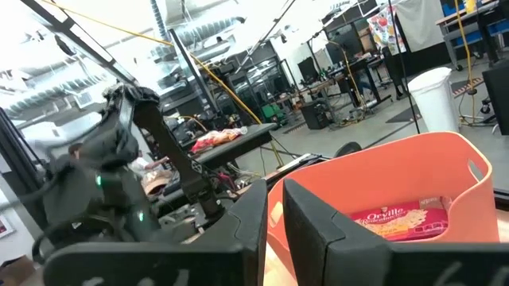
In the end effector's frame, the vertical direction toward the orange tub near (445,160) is down.
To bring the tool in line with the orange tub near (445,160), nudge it right.
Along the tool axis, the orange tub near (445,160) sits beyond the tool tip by 227 millimeters.
